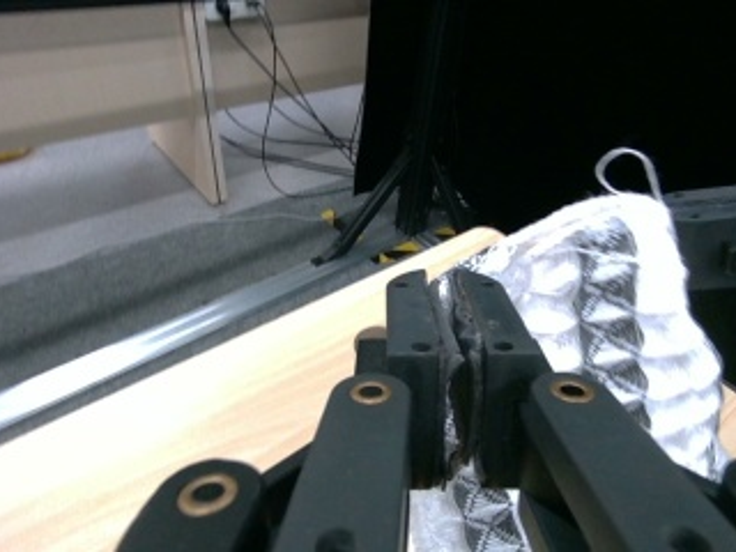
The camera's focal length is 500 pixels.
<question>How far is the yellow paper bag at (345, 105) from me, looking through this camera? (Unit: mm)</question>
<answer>I'd need a view that shows the yellow paper bag, and this one doesn't.</answer>
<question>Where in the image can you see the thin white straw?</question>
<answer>I can't find the thin white straw in this picture.</answer>
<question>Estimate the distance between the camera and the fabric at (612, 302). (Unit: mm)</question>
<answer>121 mm</answer>
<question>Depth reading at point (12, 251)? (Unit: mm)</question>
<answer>1469 mm</answer>
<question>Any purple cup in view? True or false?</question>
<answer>false</answer>
